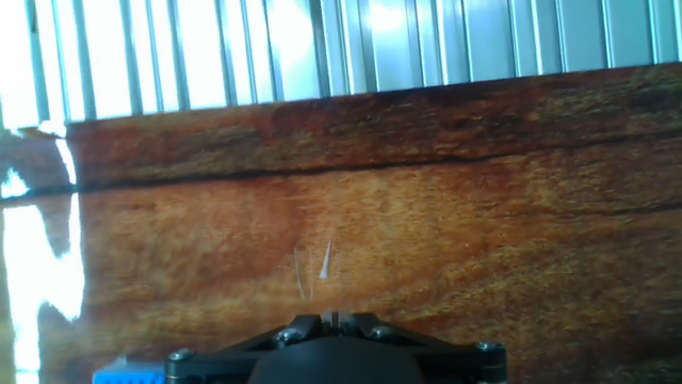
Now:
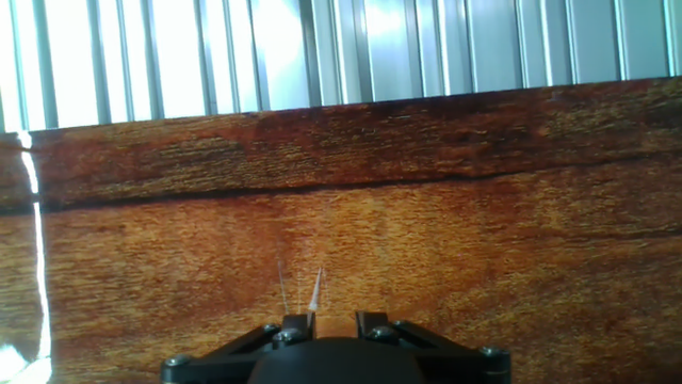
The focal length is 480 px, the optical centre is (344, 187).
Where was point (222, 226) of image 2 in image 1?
[242, 204]
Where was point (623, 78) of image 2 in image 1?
[609, 66]
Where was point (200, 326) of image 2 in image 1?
[223, 292]
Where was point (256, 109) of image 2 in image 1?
[271, 99]
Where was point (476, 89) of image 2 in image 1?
[472, 78]
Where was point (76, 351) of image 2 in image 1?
[112, 314]
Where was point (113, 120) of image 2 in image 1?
[145, 110]
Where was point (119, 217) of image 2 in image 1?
[151, 196]
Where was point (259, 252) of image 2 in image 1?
[275, 227]
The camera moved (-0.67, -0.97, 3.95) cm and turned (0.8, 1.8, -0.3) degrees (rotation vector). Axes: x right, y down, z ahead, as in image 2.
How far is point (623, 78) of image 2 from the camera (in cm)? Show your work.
In image 1: (609, 66)
Lens distortion: small
Without the rotation = (609, 66) rotated by (-0.8, -1.8, 0.3) degrees = (589, 76)
Disparity in x = 589 - 623 = -34 px
Pixels from centre = 589 - 344 = 245 px
Depth = (focal length · move right - pixels from centre · move ahead) / disparity = (480 · (-0.67) - 245 · 3.95) / (-34) = (-321.6 - 967.75) / (-34) = -1289.35 / (-34) = 37.9 cm
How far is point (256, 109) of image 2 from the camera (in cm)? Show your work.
In image 1: (271, 99)
Lens distortion: small
Without the rotation = (271, 99) rotated by (-0.8, -1.8, 0.3) degrees = (256, 105)
Disparity in y = 105 - 109 = -4 px, too small to triangulate
Depth ≈ 37.2 cm
